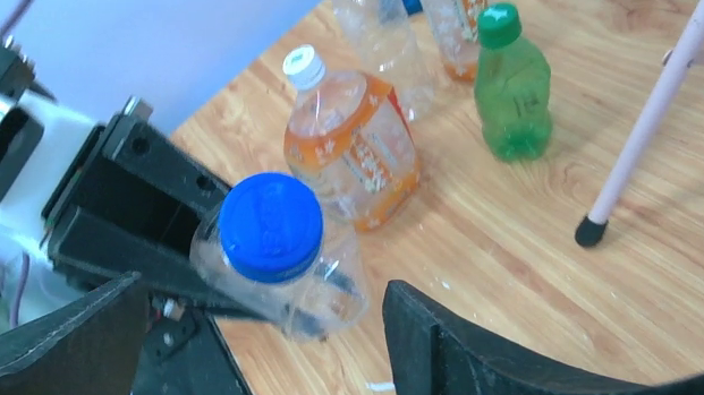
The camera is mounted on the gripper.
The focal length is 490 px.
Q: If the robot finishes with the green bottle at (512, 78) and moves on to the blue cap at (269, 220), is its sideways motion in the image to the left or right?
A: Left.
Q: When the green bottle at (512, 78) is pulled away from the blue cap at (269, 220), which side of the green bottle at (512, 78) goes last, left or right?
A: Left.
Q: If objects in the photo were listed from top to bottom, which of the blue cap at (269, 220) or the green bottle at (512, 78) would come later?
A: The blue cap.
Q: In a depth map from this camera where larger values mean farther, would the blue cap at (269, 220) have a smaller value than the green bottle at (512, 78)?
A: Yes.
